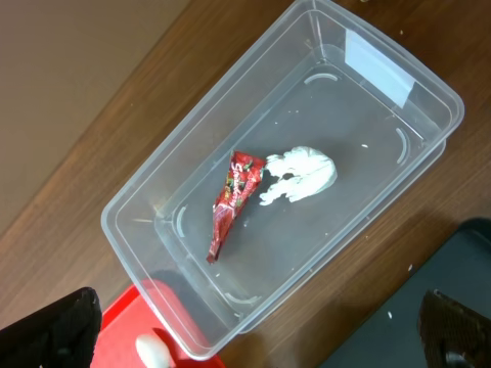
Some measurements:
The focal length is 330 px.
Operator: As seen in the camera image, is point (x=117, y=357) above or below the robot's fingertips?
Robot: Below.
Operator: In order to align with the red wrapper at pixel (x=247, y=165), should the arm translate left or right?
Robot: Left.
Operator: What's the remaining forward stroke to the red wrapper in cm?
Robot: Approximately 28.8 centimeters.
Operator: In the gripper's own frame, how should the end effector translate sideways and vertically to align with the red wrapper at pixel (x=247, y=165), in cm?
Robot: Left: 1.6 centimeters and down: 7.0 centimeters.
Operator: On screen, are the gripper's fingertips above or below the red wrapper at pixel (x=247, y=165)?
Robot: Below.
